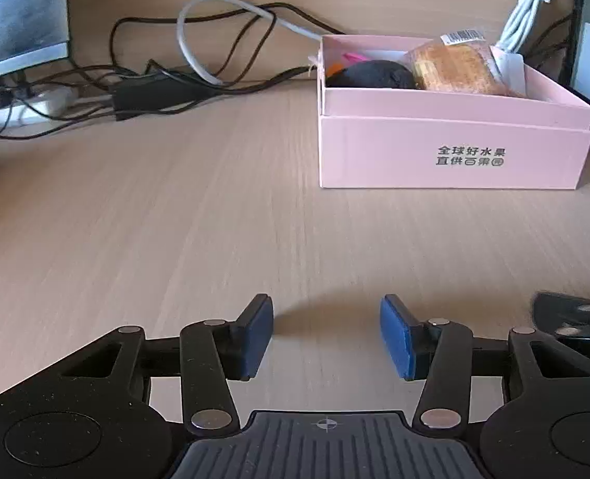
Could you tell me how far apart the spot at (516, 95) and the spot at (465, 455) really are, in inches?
11.9 in
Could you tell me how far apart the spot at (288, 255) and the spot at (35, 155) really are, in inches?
12.0 in
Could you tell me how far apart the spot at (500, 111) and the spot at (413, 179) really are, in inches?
2.8 in
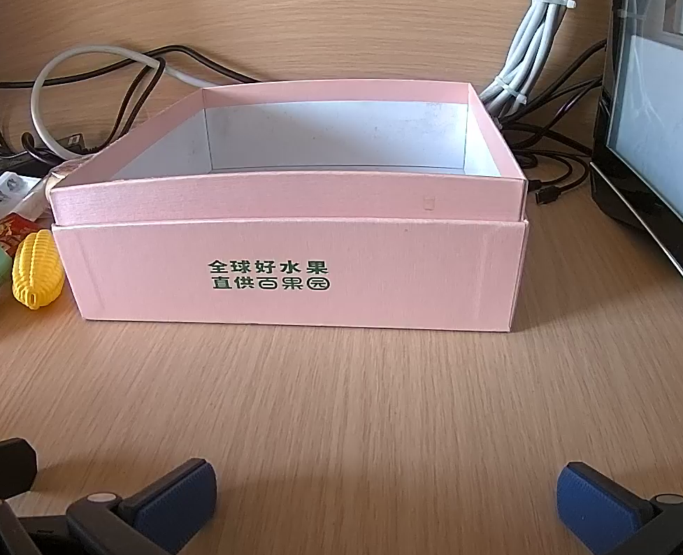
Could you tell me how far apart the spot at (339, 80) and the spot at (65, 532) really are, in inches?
12.6 in
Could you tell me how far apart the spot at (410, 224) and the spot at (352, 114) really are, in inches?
7.4 in
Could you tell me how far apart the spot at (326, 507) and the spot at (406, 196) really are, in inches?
4.1 in
